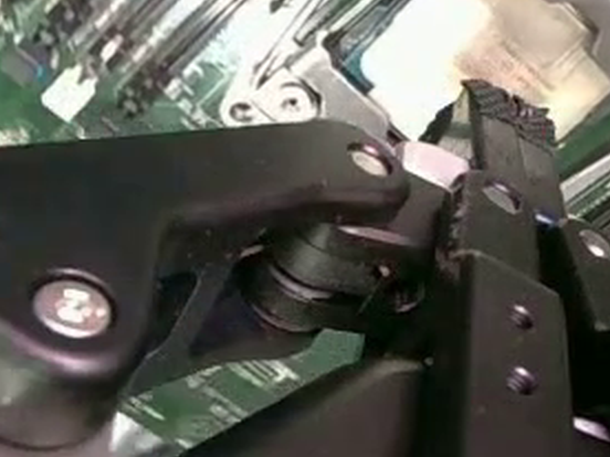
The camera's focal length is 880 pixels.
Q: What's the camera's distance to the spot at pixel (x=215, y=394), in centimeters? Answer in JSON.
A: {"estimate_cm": 24.6}
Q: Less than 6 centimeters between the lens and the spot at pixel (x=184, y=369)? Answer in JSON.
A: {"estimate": false}
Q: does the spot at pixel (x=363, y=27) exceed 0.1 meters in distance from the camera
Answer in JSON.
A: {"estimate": true}
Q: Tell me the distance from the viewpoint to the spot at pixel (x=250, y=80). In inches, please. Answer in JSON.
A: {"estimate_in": 7.5}
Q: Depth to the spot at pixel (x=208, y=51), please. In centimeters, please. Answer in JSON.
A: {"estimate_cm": 18.8}
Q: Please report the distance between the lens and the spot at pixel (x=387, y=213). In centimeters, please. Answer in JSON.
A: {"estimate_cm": 11.4}
